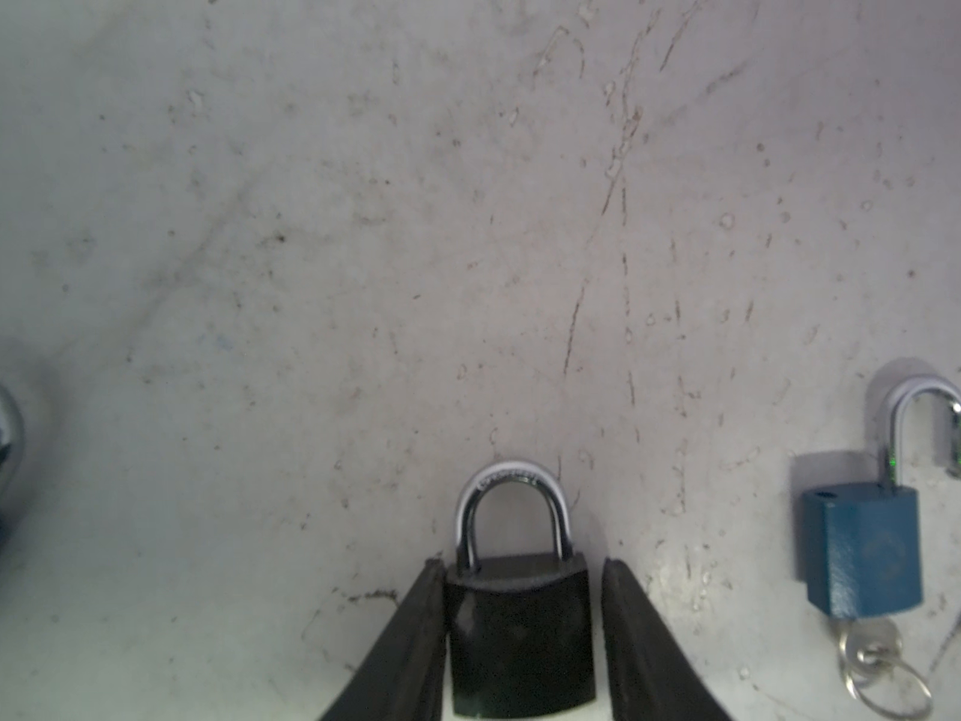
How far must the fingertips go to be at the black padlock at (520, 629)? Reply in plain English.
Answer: Distance from the fingertips to the black padlock at (520, 629): 1.1 centimetres.
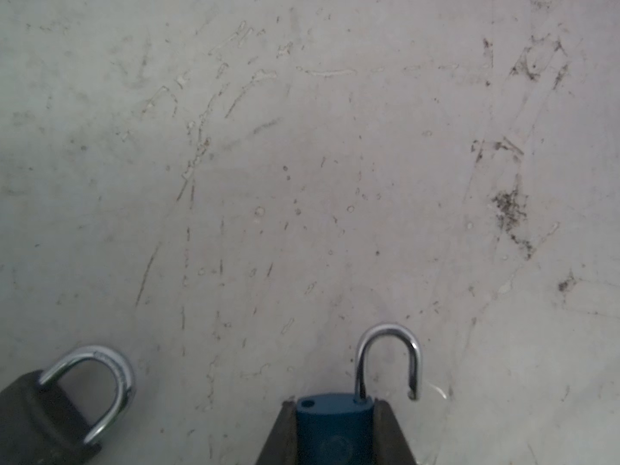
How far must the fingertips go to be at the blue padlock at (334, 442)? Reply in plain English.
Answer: Distance from the fingertips to the blue padlock at (334, 442): 0.7 centimetres.
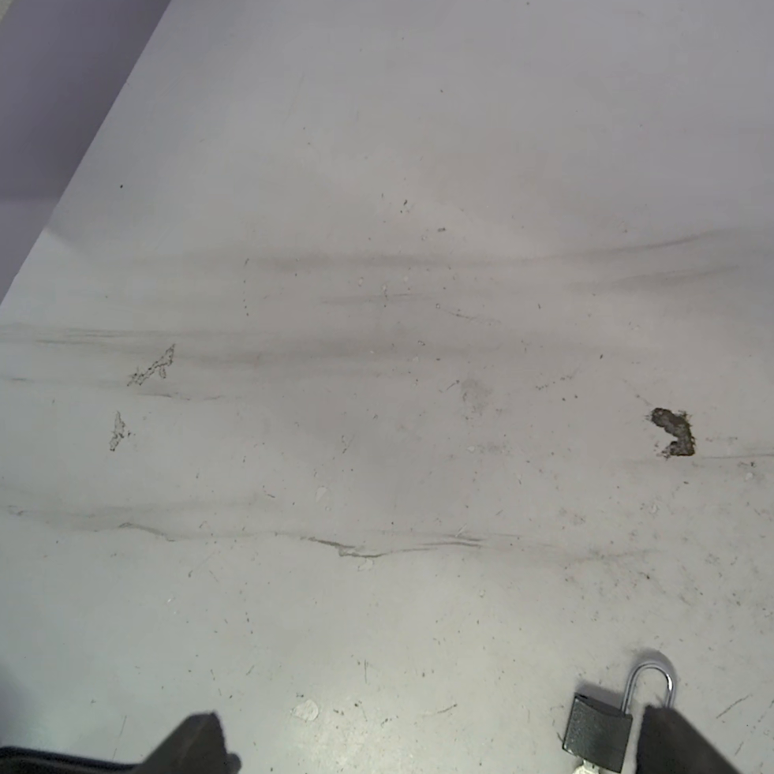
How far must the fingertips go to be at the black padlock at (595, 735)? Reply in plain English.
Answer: Distance from the fingertips to the black padlock at (595, 735): 23.8 centimetres.
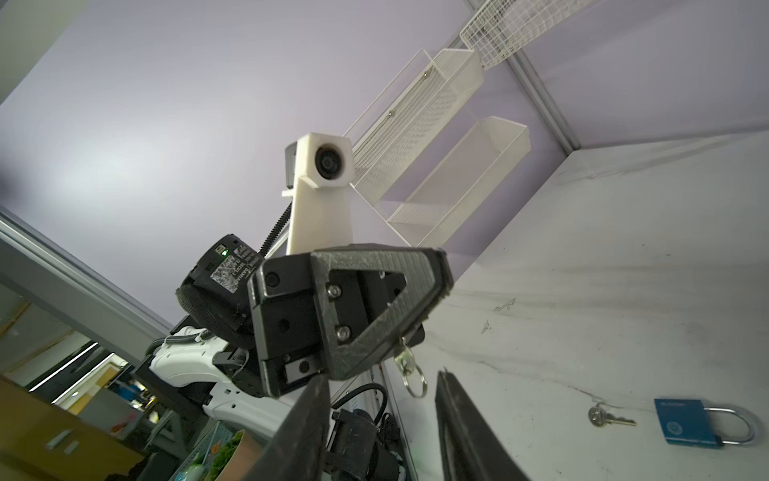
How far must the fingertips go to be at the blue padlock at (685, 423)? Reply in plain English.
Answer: Distance from the fingertips to the blue padlock at (685, 423): 35.2 centimetres.
